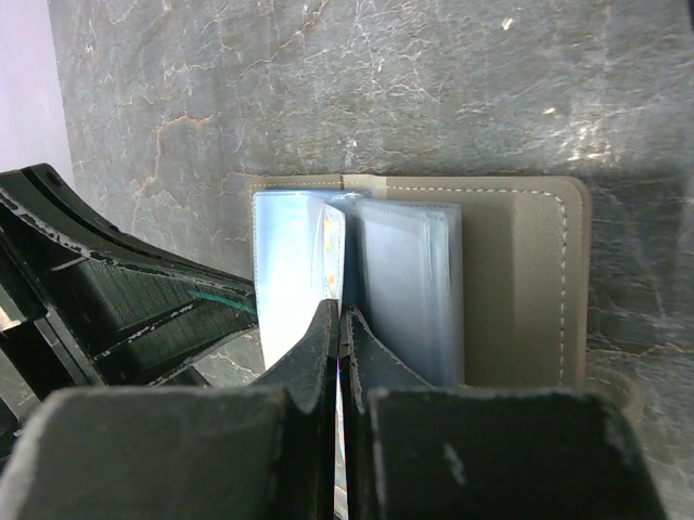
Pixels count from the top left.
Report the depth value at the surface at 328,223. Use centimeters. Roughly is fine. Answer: 16 cm
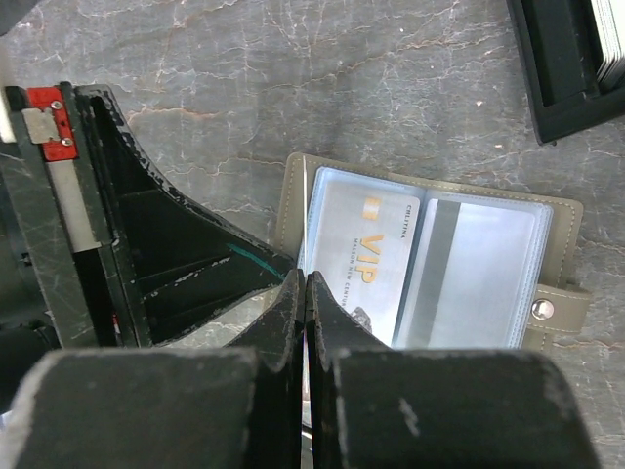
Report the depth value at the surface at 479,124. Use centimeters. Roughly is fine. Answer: 21 cm
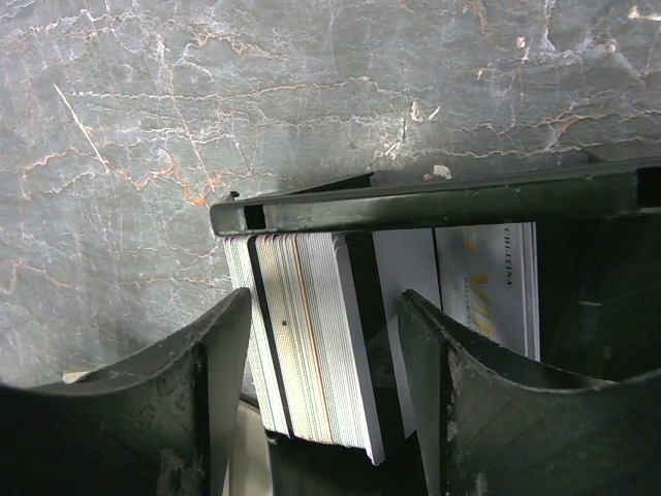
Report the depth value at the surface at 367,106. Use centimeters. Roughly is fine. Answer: 17 cm
